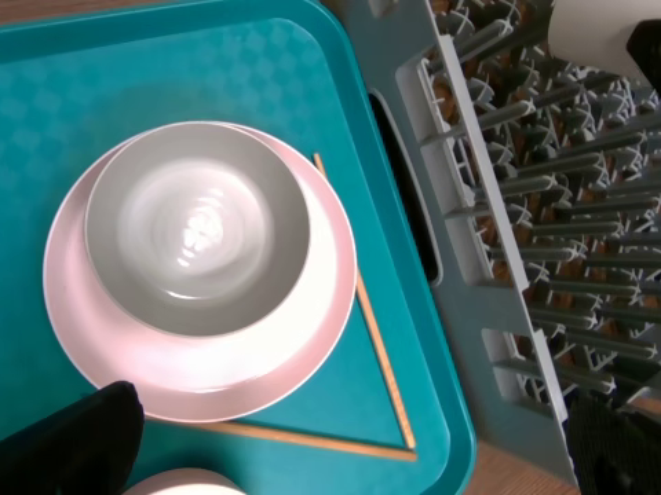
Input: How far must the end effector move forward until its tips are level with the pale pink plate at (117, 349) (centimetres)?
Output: around 14.1 centimetres
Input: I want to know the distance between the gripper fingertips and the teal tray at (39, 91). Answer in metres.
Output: around 0.276 metres
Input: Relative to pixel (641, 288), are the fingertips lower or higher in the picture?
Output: lower
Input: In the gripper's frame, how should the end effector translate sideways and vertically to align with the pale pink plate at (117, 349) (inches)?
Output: left 5.6 inches; down 3.9 inches
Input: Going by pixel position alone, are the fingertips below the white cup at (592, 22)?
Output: yes
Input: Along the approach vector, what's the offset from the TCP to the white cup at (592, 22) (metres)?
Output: around 0.222 metres
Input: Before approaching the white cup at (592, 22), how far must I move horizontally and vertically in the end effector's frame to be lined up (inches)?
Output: right 5.5 inches; up 3.0 inches
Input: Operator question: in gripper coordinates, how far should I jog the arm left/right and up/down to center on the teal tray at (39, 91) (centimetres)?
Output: left 18.5 centimetres; up 4.1 centimetres
